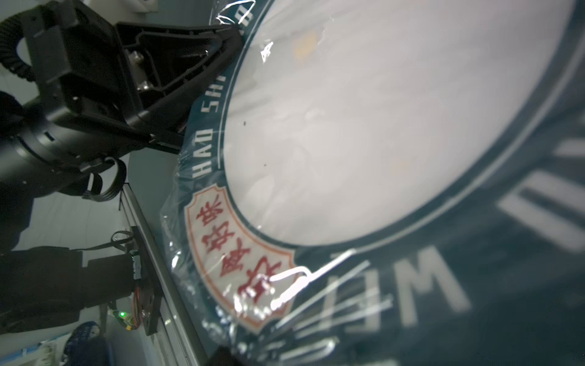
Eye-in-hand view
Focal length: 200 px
true distance the surface at (171,316) to the surface at (78,275) ... 13.8 cm
farther-by the surface at (135,73) vs the surface at (254,352) ... 5.8 cm
measured depth of the surface at (253,53) ... 12.9 cm
the surface at (78,275) z distance from camera ... 27.1 cm
the surface at (374,113) depth from viewpoint ... 7.5 cm
